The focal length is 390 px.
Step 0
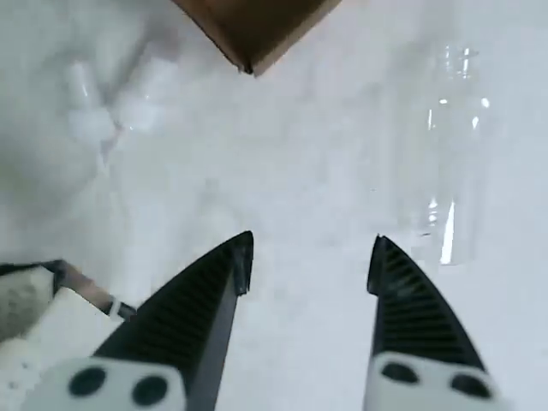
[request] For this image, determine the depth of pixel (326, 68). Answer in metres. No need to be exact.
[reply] 0.22 m
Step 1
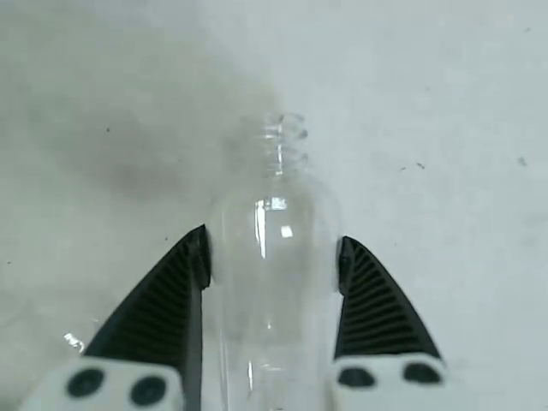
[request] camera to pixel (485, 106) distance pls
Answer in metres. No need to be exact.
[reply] 0.13 m
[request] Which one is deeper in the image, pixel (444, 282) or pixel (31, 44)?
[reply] pixel (444, 282)
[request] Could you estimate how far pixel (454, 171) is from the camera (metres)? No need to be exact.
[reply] 0.14 m
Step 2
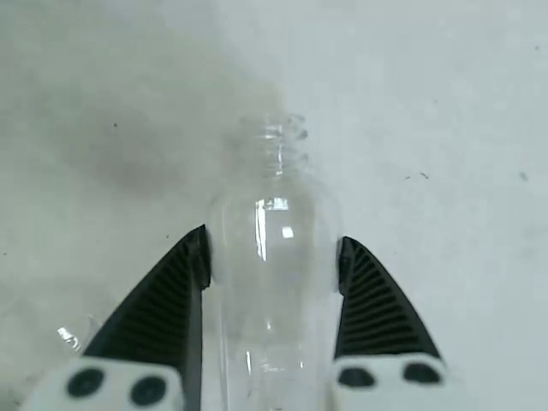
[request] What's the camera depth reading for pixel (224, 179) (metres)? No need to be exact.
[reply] 0.14 m
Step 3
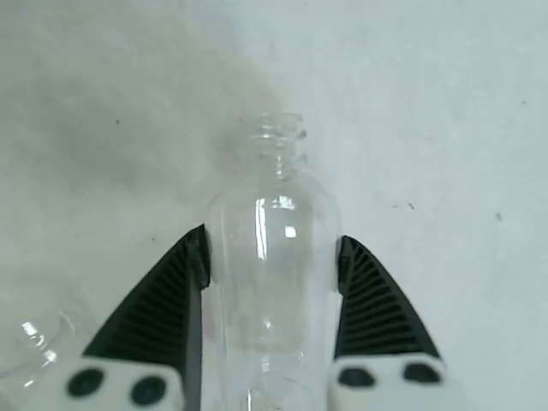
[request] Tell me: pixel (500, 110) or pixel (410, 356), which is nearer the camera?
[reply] pixel (410, 356)
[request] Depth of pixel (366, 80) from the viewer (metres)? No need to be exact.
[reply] 0.13 m
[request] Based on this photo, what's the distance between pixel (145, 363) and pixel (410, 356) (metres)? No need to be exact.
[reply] 0.06 m
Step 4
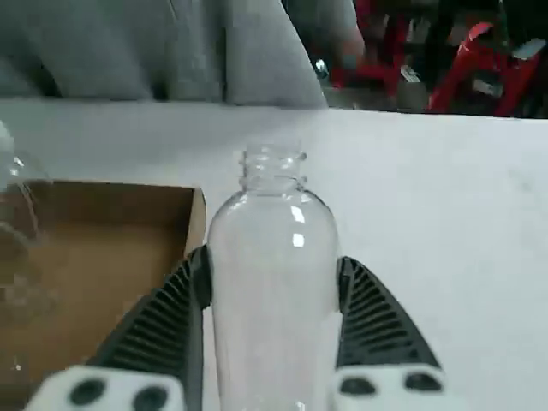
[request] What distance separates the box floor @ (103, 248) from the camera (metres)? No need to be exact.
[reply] 0.33 m
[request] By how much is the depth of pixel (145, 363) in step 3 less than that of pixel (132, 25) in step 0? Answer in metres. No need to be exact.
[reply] 0.12 m
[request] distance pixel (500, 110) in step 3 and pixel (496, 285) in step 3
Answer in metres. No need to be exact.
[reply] 0.07 m
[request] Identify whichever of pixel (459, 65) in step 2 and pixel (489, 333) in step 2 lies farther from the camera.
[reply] pixel (489, 333) in step 2
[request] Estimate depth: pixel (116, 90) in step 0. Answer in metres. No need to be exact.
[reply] 0.21 m
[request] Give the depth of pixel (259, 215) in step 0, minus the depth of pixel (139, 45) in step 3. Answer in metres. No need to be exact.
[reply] 0.12 m
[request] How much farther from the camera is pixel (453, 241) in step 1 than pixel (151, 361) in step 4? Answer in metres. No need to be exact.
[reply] 0.06 m
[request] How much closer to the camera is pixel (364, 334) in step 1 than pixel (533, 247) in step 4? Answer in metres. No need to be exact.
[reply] 0.29 m
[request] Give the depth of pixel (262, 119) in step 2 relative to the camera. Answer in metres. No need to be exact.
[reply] 0.13 m
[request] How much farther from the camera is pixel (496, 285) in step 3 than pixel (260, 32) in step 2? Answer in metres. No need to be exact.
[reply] 0.04 m
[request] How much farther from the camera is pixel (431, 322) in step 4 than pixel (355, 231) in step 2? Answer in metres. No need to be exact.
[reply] 0.17 m
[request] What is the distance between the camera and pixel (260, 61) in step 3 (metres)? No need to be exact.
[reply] 0.13 m
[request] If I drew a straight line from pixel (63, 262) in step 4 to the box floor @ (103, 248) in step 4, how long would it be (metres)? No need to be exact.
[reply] 0.03 m
